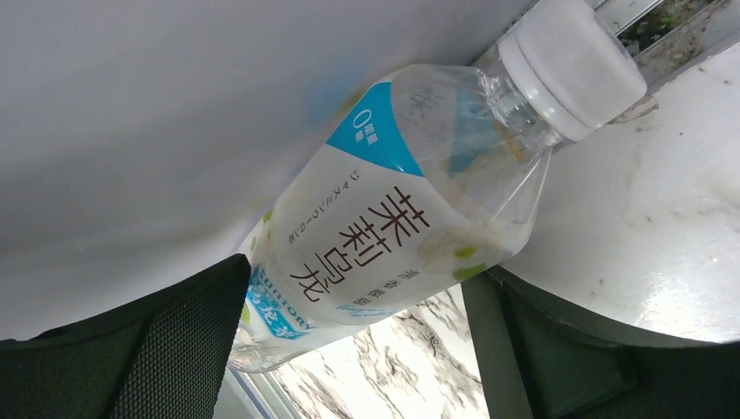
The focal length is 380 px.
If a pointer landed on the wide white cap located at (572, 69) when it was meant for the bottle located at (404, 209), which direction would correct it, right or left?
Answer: left
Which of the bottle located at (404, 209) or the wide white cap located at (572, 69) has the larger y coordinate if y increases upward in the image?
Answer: the wide white cap
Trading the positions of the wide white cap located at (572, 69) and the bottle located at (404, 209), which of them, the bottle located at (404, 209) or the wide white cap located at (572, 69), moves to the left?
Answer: the wide white cap
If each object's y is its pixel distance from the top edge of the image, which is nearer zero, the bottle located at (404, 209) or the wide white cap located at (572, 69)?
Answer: the wide white cap
